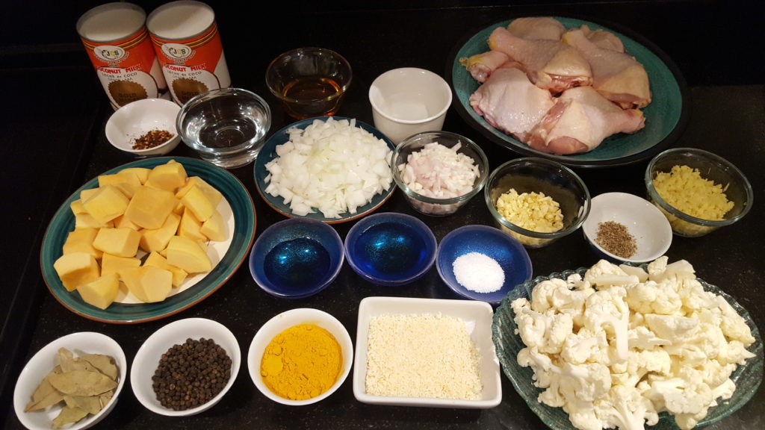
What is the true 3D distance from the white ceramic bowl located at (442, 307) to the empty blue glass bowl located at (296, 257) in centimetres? 14.4 centimeters
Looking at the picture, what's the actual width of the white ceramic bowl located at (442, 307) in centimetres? 12.3 centimeters
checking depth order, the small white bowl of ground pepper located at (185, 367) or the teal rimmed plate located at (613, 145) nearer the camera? the small white bowl of ground pepper
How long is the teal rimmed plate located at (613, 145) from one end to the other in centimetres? 24.4 centimeters
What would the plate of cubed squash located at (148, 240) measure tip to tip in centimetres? 19.5 centimeters
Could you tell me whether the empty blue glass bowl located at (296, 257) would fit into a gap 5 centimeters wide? nope
